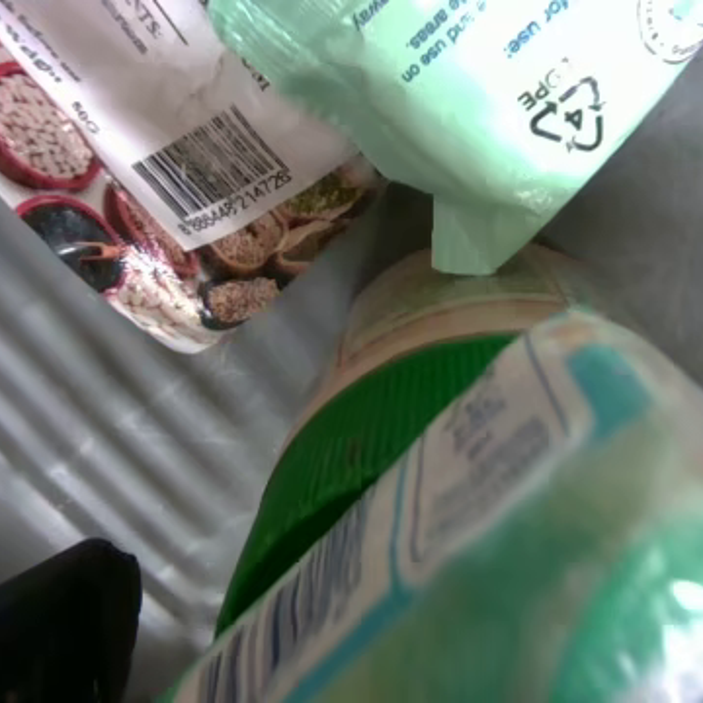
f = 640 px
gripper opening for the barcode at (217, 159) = 1.1 cm.
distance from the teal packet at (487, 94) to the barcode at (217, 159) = 4.6 cm.
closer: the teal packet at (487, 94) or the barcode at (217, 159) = The teal packet.
